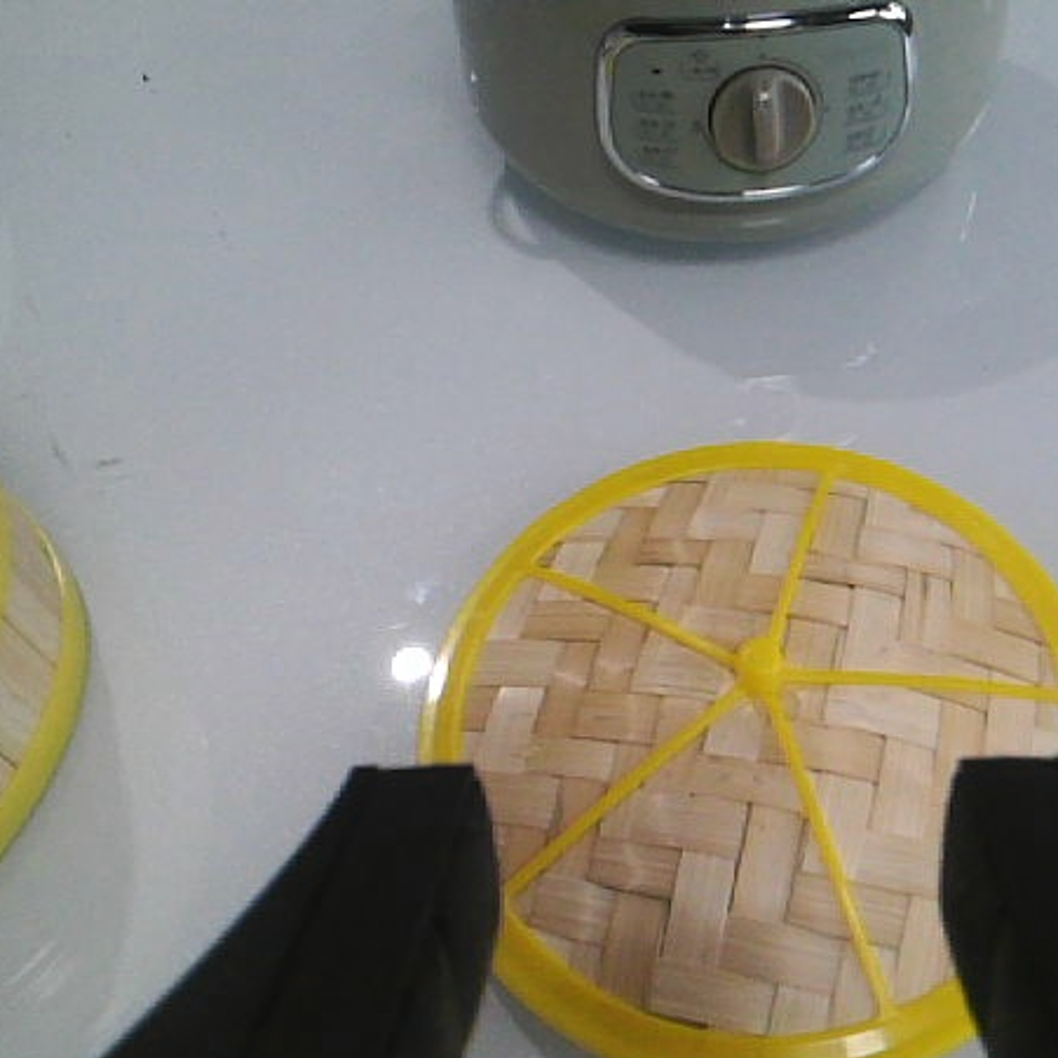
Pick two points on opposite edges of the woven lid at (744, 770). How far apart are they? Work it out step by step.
Actual size ≈ 21.8 cm
Endpoints: (596, 1049), (902, 473)
Apparent size = √((902 − 596)² + (1049 − 473)²) = 652 px
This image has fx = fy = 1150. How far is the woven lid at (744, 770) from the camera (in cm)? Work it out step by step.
Depth = focal length × actual size / apparent size = 1150 × 21.8 / 652 = 38.5 cm
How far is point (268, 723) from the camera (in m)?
0.395
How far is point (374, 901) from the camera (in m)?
0.085
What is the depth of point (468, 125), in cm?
58.2
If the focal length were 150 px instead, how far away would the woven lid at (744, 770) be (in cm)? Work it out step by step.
Depth = focal length × actual size / apparent size = 150 × 21.8 / 652 = 5.0 cm
